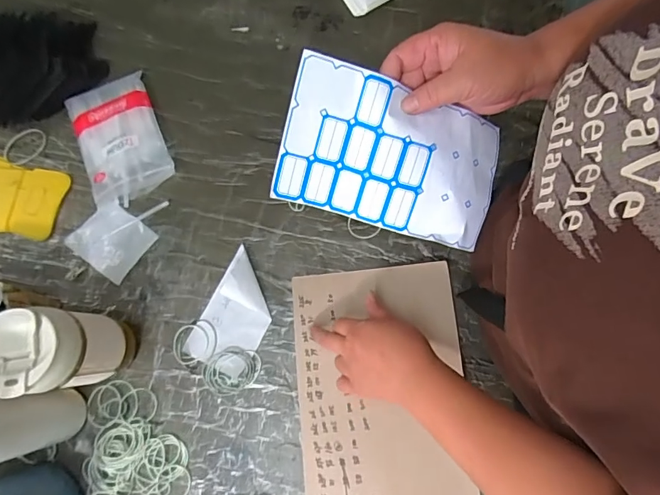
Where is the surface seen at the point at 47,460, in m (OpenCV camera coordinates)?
(-0.338, 0.256, 0.536)

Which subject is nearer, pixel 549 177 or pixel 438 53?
pixel 549 177

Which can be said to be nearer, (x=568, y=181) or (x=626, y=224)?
(x=626, y=224)

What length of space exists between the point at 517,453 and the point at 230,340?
356 mm

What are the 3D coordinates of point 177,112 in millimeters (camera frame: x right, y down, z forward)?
(-218, -194, 633)

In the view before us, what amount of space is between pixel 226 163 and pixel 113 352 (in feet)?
0.915

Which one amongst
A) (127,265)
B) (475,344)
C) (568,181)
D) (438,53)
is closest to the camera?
(568,181)

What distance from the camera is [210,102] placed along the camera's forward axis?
63.0cm

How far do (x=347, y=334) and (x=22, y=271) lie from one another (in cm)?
44.9

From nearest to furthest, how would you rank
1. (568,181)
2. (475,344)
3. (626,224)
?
(626,224) → (568,181) → (475,344)

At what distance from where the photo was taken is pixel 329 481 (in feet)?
1.659

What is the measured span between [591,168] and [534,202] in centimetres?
3.9

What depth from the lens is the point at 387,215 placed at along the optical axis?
37.6 cm

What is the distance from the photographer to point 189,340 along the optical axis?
558mm

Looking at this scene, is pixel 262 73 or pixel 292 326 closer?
pixel 292 326

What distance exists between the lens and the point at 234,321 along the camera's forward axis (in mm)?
564

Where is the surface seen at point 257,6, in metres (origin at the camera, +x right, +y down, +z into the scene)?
(-0.108, -0.363, 0.657)

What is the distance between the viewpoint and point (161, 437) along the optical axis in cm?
53.5

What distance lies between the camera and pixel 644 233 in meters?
0.200

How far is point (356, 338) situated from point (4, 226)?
503 millimetres

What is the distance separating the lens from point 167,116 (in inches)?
24.85

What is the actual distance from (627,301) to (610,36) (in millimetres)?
165

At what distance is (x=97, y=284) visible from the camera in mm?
587
